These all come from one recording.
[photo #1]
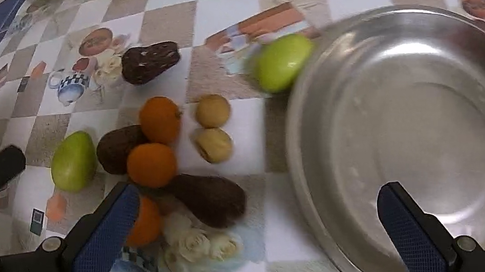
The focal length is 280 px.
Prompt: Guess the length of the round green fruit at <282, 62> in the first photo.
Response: Around 50mm.

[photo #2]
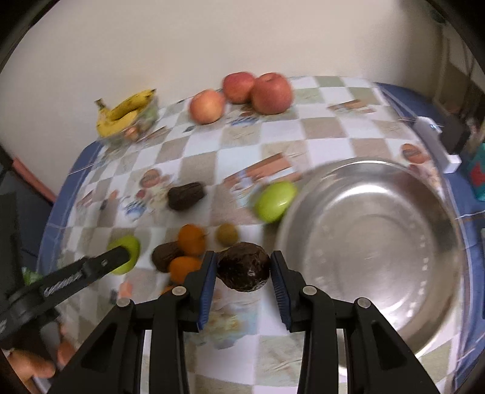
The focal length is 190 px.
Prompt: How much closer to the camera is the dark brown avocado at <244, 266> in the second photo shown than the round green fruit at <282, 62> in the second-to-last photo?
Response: 86mm.

